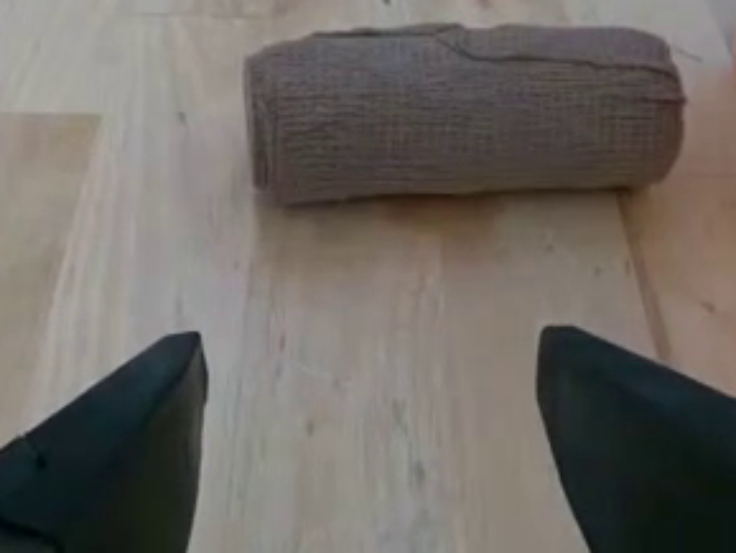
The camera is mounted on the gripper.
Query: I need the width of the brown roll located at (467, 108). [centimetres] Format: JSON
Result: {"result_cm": 4.1}
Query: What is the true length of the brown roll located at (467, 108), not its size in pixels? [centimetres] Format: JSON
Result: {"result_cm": 10.6}
